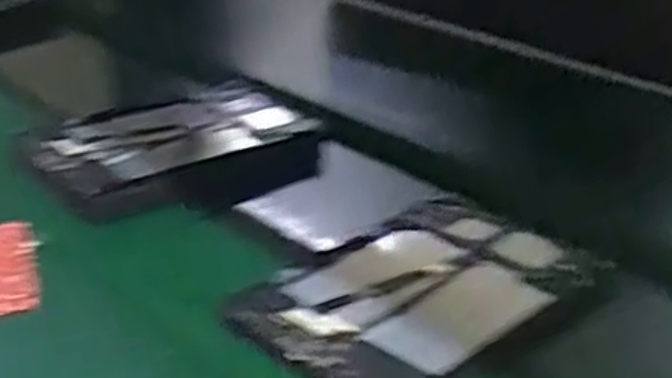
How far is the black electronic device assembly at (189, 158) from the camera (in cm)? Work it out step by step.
Edges: (44, 183), (317, 118)
Actual span ≈ 26.1 cm
Span in pixels = sqrt((317 - 44)^2 + (183 - 118)^2) = 281 px
Focal length ≈ 920 px
Distance = focal length * actual span / span in pixels = 920 * 26.1 / 281 = 85.5 cm
